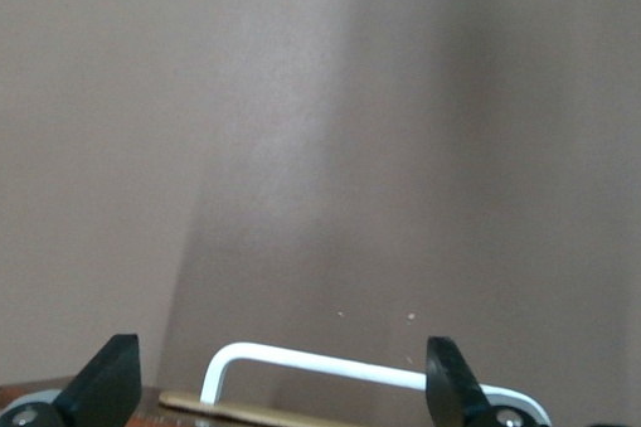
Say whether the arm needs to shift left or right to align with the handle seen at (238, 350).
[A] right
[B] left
B
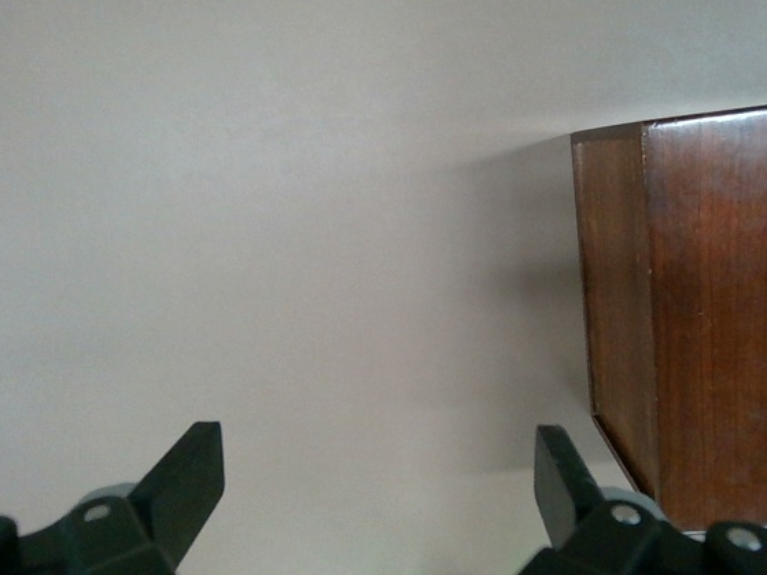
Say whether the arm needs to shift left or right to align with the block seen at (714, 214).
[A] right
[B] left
A
